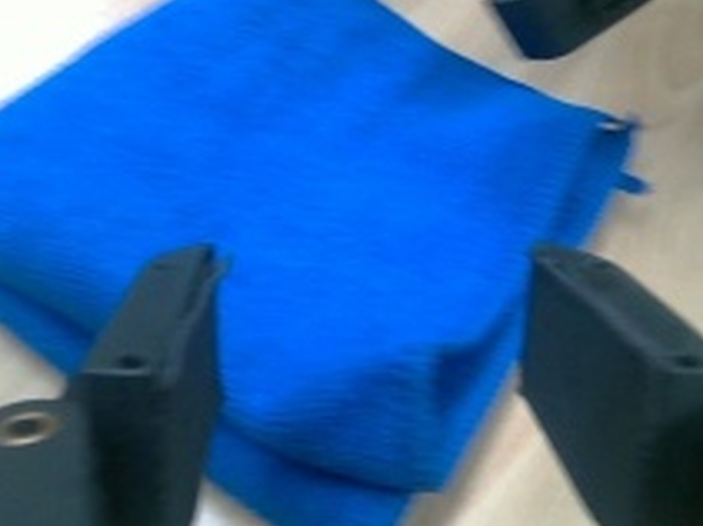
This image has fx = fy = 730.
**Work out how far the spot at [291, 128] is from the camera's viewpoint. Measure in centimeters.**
roughly 20.3 cm

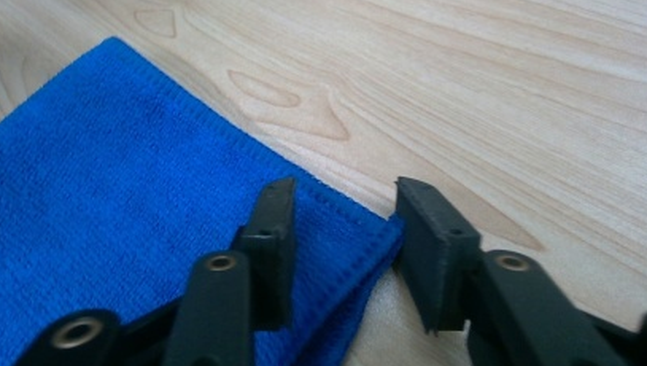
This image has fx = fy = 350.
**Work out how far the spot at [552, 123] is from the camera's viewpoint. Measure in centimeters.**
roughly 12.4 cm

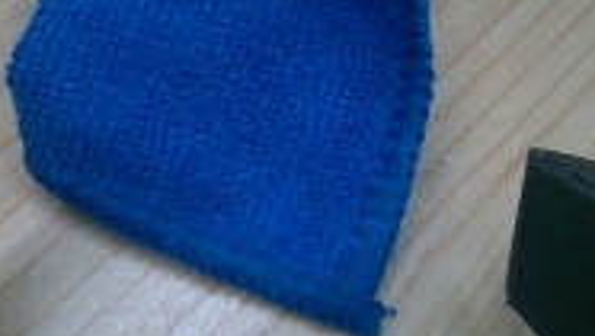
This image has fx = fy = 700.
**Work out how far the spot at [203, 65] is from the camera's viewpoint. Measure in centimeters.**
roughly 11.9 cm

